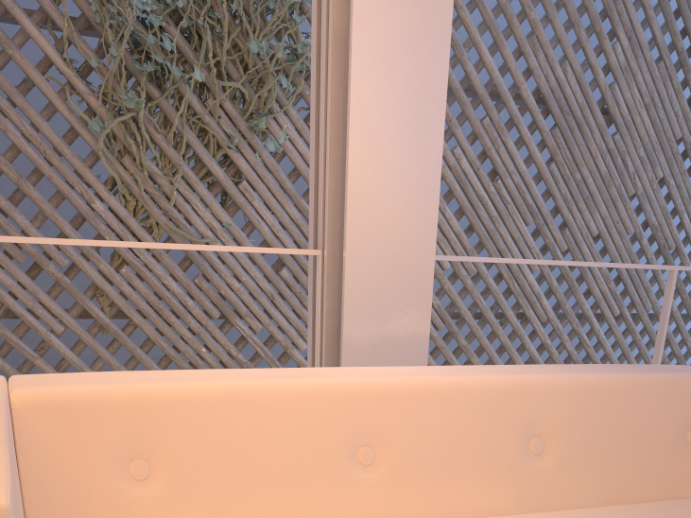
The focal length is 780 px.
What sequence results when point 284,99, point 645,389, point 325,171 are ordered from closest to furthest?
point 645,389
point 325,171
point 284,99

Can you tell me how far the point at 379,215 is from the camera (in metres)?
1.27

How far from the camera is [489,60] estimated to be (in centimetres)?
330

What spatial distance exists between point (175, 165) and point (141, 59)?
282 mm

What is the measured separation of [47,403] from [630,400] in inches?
26.8

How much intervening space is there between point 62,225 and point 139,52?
0.56 meters

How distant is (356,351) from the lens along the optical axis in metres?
1.26

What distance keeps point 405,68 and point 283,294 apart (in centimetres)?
170

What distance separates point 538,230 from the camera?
3477 mm

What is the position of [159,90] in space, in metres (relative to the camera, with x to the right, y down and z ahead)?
(-0.55, -0.45, 2.74)

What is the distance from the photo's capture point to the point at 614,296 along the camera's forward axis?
3679 mm

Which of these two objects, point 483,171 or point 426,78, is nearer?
point 426,78

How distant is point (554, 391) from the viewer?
3.12 feet

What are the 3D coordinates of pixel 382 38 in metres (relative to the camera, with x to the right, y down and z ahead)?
(0.05, -0.27, 1.27)

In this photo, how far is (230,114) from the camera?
284 cm

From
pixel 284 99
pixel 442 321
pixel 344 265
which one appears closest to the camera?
pixel 344 265

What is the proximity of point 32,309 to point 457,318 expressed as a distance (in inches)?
65.7

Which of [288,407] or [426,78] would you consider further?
[426,78]

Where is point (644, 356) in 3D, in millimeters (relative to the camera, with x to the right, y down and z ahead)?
(1399, 424, 3798)

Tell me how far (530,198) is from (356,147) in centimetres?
228

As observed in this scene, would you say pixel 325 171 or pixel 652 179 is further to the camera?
pixel 652 179

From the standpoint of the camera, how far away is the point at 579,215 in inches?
140

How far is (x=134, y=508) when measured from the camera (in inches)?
28.8
